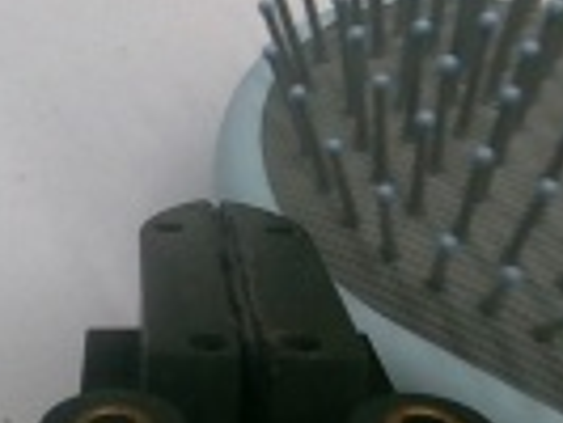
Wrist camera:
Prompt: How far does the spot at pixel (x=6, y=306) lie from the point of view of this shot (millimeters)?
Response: Looks like 118 millimeters.

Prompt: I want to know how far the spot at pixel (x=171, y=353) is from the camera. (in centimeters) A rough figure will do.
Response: Roughly 8 centimeters from the viewpoint.

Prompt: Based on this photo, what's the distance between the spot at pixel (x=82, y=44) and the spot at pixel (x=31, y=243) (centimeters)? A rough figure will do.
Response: About 4 centimeters, straight-line.

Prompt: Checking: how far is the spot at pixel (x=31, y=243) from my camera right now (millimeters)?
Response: It's roughly 124 millimeters from the lens.

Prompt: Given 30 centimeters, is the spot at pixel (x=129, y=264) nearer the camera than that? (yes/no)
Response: Yes

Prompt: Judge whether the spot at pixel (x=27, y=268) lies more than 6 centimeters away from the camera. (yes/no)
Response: Yes

